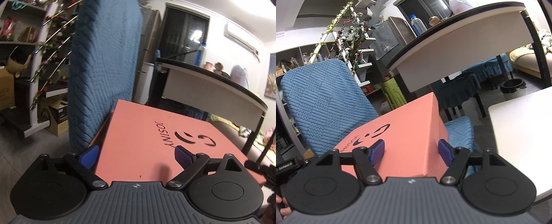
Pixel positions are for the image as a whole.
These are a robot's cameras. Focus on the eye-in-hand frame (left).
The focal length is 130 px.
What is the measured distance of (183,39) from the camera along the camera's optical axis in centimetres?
201.6

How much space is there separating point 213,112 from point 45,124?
1025 millimetres

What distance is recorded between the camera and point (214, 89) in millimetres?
544

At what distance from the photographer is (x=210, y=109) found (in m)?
0.587

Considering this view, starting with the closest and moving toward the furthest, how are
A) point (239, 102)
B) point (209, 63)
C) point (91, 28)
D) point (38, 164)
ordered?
point (38, 164) → point (91, 28) → point (239, 102) → point (209, 63)

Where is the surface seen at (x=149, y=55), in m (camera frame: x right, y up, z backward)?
(0.189, 0.912, -1.797)

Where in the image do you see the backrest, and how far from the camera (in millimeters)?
[103,68], 228 millimeters

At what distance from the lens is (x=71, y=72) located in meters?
0.170

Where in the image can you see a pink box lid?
(155, 137)

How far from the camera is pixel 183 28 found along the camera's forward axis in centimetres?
193.6

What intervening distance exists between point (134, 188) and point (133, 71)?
44.0 centimetres

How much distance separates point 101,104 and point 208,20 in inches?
109.11

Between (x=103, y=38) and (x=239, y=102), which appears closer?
(x=103, y=38)

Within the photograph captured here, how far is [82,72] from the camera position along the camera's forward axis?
16.8 cm

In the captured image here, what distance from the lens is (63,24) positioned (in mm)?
550

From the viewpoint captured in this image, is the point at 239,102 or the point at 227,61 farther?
the point at 227,61

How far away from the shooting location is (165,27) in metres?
1.998

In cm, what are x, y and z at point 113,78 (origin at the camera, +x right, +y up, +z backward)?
(-5.6, 9.1, -30.0)

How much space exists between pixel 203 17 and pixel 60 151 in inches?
117.30
